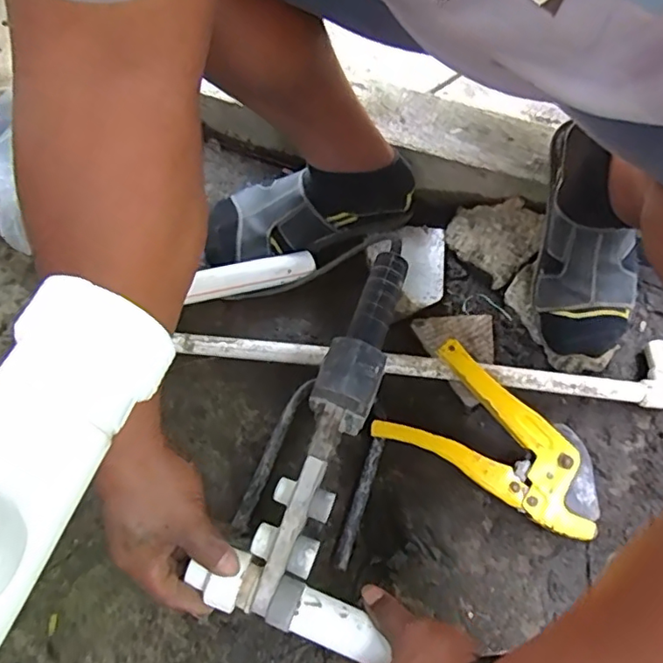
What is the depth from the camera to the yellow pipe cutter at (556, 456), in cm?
55.9
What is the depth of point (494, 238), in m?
0.67
